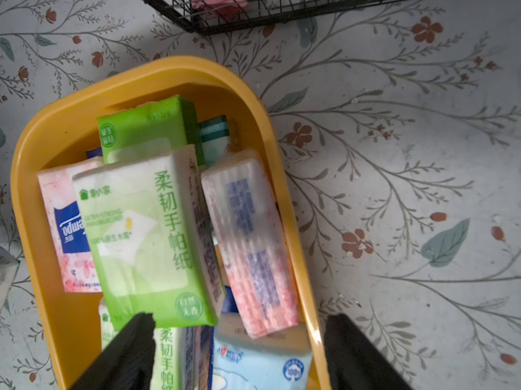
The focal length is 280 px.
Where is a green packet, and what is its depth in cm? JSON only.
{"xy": [139, 201], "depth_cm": 12.4}
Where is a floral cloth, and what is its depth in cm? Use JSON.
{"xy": [462, 113], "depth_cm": 16.7}
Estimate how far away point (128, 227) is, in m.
0.127
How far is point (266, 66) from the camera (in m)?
0.195
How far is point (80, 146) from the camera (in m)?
0.191
